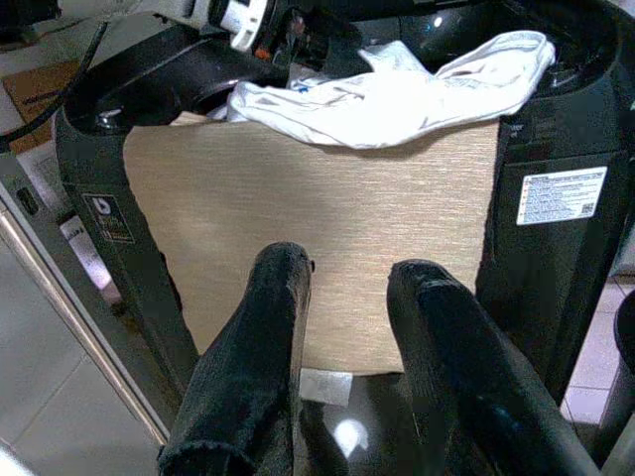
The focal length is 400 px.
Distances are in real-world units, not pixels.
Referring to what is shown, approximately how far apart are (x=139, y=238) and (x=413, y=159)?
0.32 metres

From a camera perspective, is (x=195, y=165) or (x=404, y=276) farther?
(x=195, y=165)

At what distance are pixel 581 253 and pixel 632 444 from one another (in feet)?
0.82

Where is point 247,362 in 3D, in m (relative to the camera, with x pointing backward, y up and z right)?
(-0.060, -0.020, -0.011)

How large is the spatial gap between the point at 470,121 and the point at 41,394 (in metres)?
0.57

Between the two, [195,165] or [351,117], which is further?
[195,165]

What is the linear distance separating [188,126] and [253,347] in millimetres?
341

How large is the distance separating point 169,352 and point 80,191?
28.5 centimetres

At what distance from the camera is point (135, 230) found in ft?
1.50

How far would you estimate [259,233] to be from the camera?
1.274 feet

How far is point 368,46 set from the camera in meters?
0.34

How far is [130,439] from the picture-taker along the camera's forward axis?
64.2 centimetres

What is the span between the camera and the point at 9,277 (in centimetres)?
45.9

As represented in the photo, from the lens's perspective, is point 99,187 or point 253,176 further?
point 99,187

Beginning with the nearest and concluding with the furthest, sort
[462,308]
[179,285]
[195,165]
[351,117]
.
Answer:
[462,308]
[351,117]
[195,165]
[179,285]

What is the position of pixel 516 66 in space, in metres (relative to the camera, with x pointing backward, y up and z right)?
(-0.334, 0.140, 0.167)

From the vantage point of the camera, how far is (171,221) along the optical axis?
409 millimetres

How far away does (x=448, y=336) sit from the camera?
6.5 centimetres

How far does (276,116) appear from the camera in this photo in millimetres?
334

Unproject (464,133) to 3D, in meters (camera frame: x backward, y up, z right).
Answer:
(-0.307, 0.077, 0.114)

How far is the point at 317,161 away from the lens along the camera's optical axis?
0.34 m

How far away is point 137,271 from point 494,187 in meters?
0.42

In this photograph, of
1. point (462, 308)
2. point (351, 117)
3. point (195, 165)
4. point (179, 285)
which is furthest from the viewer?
point (179, 285)
